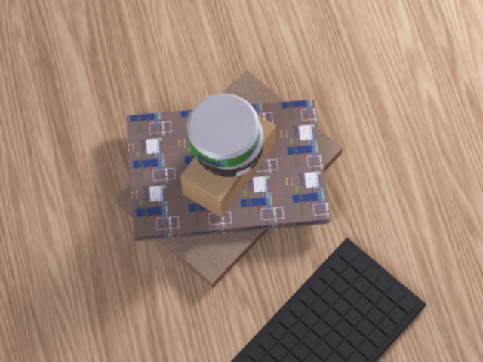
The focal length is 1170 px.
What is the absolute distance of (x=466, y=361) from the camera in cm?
143.5

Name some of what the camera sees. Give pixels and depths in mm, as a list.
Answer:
- can (223, 130): 1367 mm

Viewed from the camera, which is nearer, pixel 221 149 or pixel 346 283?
pixel 221 149

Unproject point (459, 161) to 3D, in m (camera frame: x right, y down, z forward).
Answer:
(0.285, -0.026, 1.533)

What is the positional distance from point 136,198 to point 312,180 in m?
0.223

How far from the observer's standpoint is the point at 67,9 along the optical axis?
1.620m

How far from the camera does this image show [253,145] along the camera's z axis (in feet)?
4.491

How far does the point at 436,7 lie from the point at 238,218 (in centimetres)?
42.4

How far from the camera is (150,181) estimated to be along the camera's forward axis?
148.6 centimetres

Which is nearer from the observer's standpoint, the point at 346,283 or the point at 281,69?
the point at 346,283

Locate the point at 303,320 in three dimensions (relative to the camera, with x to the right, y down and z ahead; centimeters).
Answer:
(7.5, 17.1, 143.7)

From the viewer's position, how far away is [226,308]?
4.792ft

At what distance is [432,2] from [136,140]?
0.458 metres

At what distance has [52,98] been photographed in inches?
61.78

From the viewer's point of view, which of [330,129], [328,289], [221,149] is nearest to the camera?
[221,149]

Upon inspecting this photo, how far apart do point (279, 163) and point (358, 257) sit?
0.511 feet

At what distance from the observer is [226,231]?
57.82 inches

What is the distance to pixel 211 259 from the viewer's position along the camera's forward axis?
4.800ft
